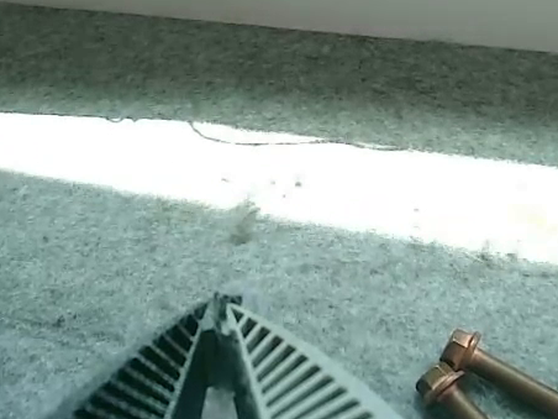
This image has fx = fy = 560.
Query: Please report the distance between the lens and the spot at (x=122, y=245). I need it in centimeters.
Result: About 27.3cm
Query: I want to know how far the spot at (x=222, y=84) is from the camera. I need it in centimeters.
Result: About 38.1cm
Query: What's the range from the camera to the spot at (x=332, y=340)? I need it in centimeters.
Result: About 23.8cm
